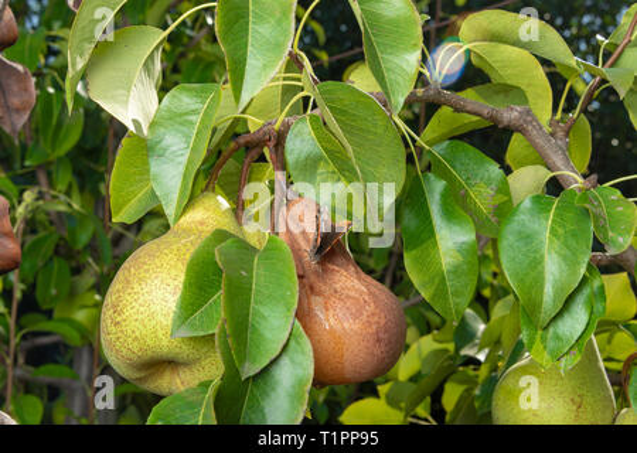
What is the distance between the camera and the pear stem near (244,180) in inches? approximately 20.5 inches
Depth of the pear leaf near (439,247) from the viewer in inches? approximately 22.0 inches
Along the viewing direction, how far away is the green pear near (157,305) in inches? approximately 19.1 inches
